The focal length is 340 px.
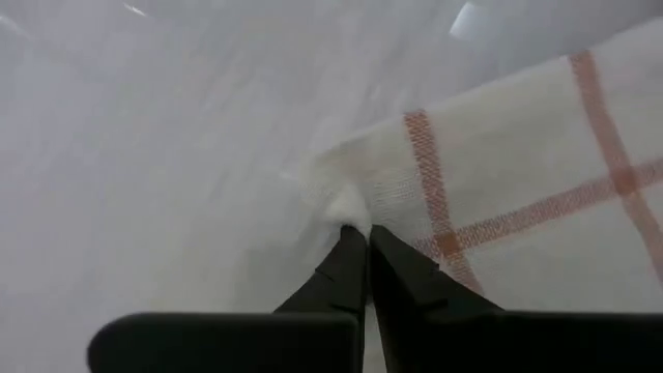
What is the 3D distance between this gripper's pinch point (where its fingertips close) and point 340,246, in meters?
0.022

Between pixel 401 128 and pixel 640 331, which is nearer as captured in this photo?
pixel 640 331

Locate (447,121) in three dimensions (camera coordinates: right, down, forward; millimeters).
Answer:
(36, -22, 106)

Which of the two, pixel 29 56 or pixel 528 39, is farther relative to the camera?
pixel 29 56

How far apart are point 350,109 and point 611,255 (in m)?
0.095

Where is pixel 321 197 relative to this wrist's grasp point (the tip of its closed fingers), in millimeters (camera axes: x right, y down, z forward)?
(-14, -17, 2)

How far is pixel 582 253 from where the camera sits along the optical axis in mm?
106

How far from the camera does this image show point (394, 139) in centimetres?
10.8

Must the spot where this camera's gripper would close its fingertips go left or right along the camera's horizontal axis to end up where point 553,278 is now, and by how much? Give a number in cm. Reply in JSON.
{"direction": "right", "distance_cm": 6.0}

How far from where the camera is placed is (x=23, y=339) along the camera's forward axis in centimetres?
12.2

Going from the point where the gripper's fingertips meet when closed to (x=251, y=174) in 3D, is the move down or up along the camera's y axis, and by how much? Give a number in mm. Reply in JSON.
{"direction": "up", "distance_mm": 24}

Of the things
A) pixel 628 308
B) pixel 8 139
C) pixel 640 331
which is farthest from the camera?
pixel 8 139

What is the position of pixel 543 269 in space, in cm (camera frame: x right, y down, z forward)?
(6.7, 2.6, 10.7)

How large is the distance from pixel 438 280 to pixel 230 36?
107 millimetres

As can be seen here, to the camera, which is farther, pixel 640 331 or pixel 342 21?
pixel 342 21

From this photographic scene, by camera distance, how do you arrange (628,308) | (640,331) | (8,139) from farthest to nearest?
1. (8,139)
2. (628,308)
3. (640,331)

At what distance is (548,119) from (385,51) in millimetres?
57

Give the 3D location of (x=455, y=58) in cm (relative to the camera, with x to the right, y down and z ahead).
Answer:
(3.9, -4.3, 10.8)

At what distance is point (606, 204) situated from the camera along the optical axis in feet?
0.350

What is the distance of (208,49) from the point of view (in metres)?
0.121

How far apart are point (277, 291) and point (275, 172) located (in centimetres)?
4.0

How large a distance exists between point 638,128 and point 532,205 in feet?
0.130

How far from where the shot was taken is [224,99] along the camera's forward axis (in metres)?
0.118

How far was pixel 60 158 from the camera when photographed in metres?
0.126

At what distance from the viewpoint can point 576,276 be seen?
0.106m

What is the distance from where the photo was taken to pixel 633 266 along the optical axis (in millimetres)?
104

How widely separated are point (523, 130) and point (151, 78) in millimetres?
131
